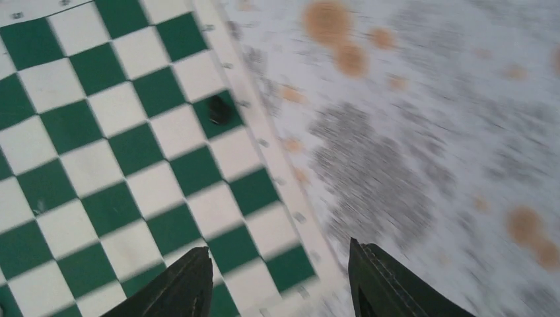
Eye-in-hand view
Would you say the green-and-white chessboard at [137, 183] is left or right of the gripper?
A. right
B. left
B. left
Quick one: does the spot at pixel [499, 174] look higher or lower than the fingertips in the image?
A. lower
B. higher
B. higher
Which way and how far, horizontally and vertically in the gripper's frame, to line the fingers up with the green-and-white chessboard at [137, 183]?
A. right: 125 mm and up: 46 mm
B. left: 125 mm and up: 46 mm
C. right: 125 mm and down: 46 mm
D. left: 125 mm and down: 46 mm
D. left: 125 mm and down: 46 mm
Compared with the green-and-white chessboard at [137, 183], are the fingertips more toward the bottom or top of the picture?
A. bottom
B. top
A. bottom
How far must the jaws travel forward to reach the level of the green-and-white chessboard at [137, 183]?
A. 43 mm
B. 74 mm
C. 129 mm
C. 129 mm
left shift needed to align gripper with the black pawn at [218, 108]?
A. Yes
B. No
A. Yes
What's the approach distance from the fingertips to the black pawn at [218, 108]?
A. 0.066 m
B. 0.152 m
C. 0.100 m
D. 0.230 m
B. 0.152 m
